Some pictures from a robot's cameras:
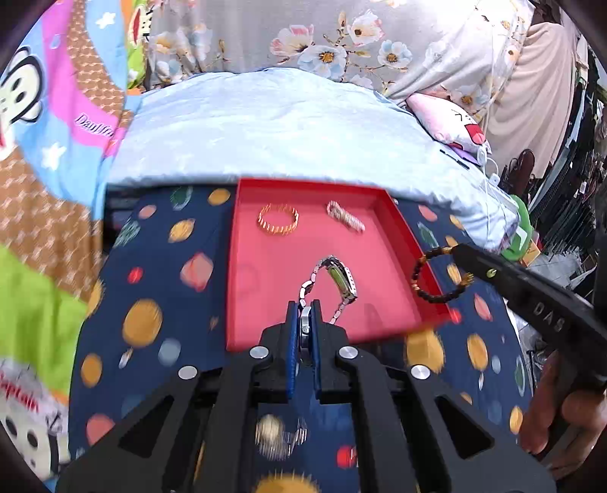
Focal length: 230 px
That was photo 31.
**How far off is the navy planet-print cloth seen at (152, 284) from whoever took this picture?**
around 9.4 in

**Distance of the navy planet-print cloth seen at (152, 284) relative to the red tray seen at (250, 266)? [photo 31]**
around 5.1 in

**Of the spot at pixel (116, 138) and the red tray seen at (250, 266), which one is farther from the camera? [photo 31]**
the spot at pixel (116, 138)

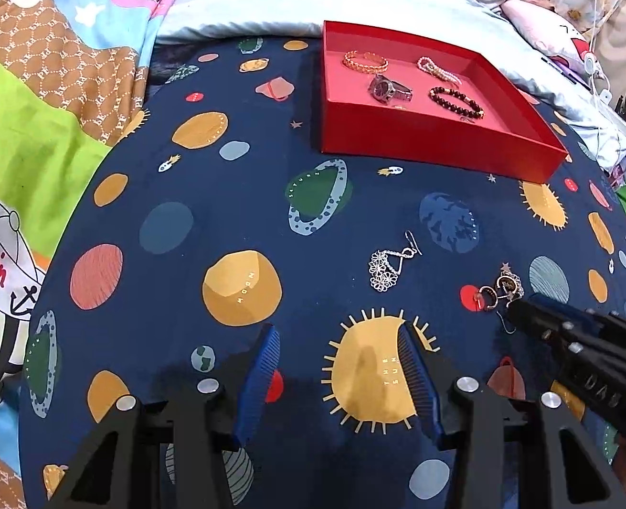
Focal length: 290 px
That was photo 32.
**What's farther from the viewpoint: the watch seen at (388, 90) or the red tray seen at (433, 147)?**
the watch

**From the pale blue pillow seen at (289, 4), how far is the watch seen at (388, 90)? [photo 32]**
around 12.3 in

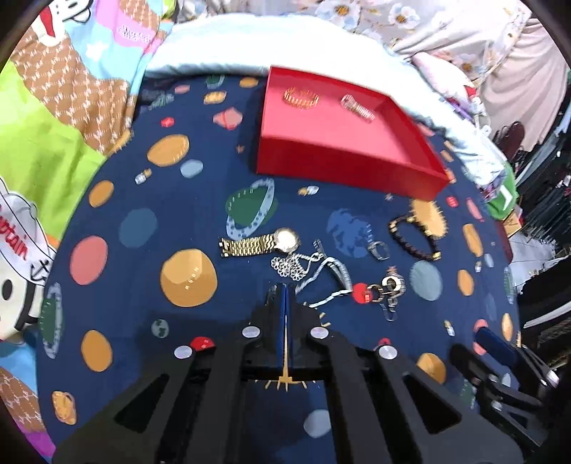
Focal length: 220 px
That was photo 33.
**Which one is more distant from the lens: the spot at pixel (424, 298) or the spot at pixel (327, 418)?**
the spot at pixel (424, 298)

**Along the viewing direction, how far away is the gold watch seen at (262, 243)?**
around 7.0 in

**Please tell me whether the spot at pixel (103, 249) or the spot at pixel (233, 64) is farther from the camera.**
the spot at pixel (233, 64)

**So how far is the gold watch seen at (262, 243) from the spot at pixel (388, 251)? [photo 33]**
around 5.0 in

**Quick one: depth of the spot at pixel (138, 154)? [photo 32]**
around 8.5 in

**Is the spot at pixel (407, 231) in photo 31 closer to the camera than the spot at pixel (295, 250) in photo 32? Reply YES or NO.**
NO

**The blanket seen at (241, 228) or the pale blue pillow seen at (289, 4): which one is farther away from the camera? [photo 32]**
the pale blue pillow

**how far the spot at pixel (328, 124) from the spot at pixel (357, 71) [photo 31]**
around 23.9 in

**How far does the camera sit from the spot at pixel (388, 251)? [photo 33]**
around 8.1 in

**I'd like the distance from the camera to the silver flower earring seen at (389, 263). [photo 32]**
around 7.0 in

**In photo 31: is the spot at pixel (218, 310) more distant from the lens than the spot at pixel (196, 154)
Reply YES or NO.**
NO

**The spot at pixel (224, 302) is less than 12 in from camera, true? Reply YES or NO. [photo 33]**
YES

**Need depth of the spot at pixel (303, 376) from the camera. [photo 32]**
around 5.6 in

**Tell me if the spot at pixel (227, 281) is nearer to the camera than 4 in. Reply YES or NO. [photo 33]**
NO

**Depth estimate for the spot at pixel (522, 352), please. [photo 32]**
around 6.0 in

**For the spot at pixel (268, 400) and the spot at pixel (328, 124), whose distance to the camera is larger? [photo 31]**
the spot at pixel (328, 124)

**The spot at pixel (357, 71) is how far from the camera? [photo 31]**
around 33.8 in

